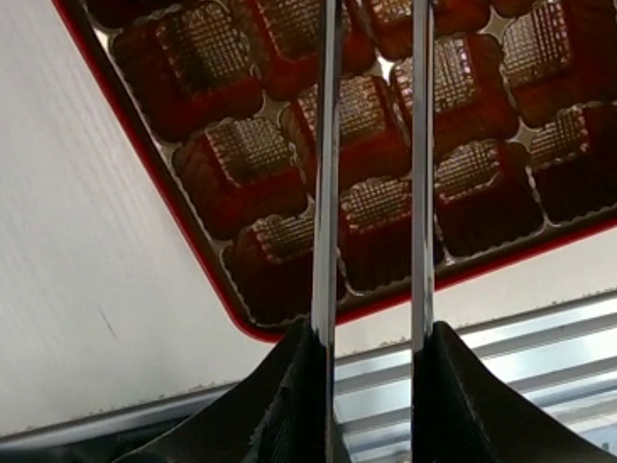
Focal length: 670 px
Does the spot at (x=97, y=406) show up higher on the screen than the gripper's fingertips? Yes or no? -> no
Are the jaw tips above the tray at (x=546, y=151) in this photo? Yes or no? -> no
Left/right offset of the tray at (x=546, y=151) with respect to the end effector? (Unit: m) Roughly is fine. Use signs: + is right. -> +0.07
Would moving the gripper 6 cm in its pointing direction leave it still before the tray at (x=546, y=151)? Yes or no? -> yes
